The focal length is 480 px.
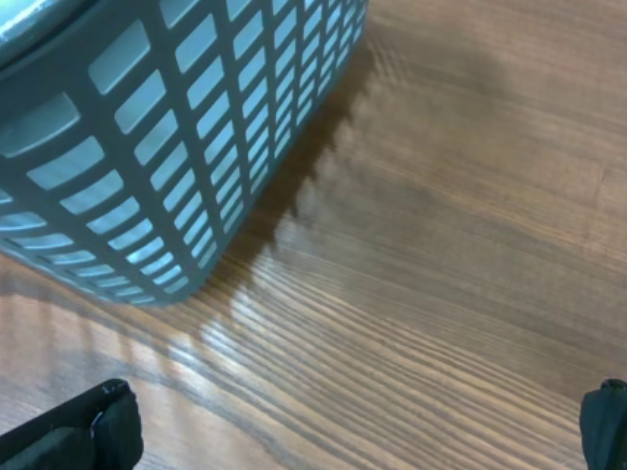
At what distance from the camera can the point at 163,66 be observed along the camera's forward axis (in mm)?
191

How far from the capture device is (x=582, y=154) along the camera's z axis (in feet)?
1.400

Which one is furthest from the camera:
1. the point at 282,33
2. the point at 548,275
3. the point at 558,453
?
the point at 548,275

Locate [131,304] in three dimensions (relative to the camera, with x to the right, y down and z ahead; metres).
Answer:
(-0.125, 0.049, 0.347)

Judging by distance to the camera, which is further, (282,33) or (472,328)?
(472,328)

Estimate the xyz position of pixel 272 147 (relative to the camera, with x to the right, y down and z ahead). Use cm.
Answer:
(-2.9, -6.3, 35.3)

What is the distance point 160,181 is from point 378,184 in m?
0.229

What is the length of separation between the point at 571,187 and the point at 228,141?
0.314 m

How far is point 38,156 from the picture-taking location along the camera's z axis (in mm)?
168

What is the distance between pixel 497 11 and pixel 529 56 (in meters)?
0.074

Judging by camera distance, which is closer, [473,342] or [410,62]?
[473,342]

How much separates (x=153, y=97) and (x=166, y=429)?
240 mm

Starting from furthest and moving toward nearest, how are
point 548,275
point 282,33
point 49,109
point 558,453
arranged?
point 548,275, point 558,453, point 282,33, point 49,109

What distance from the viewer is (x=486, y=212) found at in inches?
15.87

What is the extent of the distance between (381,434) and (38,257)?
236 mm

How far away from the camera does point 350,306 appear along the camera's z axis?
0.372 metres

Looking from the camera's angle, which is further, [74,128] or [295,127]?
[295,127]

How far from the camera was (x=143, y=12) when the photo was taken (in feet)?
0.550

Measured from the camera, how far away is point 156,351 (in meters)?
0.363

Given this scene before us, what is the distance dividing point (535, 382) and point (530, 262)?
99 mm

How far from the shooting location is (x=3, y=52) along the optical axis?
134mm

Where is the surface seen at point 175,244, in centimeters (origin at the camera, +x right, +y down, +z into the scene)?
(-7.7, 0.5, 28.1)

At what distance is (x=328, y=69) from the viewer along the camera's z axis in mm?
391
